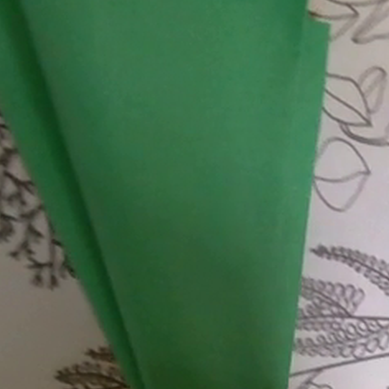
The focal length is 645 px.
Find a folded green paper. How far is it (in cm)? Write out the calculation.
Position in the image: (182, 154)
Endpoints: (34, 178), (324, 45)
Apparent size = sqrt((324 - 34)**2 + (178 - 45)**2) = 319 px
Physical size ~ 4.0 cm
Distance = focal length * physical size / apparent size = 645 * 4.0 / 319 = 8.1 cm
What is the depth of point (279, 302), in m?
0.089
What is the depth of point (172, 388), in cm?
8.4
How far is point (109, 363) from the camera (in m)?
0.080
